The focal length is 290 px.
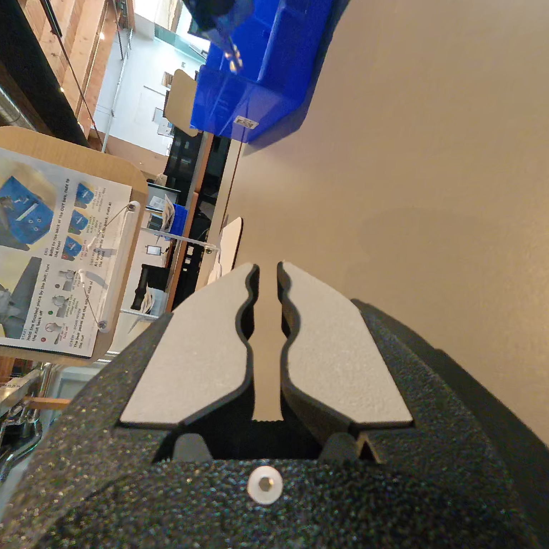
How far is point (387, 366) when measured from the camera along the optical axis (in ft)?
0.246

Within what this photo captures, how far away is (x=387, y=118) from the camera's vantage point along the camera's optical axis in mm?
168

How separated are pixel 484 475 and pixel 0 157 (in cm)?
60.4

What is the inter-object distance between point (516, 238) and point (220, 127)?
1.508ft

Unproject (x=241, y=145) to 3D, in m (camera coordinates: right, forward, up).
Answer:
(-0.069, 0.607, 0.263)

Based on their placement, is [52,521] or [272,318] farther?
[272,318]

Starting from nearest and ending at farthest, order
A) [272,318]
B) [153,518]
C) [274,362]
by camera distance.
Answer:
[153,518] < [274,362] < [272,318]

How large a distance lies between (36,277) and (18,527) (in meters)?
0.507

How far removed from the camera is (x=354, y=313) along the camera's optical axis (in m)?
0.094

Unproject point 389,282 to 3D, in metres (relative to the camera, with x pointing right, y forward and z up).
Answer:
(0.053, 0.133, -0.004)

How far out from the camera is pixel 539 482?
6.9cm

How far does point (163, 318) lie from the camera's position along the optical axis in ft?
0.296

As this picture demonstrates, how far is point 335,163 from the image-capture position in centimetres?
21.1

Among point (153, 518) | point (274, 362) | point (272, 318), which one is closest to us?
point (153, 518)

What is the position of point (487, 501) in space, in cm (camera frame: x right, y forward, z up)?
(3.7, 4.9, -4.0)

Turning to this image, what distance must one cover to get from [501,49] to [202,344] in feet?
0.494

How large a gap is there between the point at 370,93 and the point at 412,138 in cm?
6.9

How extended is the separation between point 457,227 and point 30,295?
0.546m

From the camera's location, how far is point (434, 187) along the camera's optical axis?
4.91 inches

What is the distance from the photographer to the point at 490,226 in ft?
0.324

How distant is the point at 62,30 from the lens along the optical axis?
472.6cm

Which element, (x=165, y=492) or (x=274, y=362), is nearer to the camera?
(x=165, y=492)
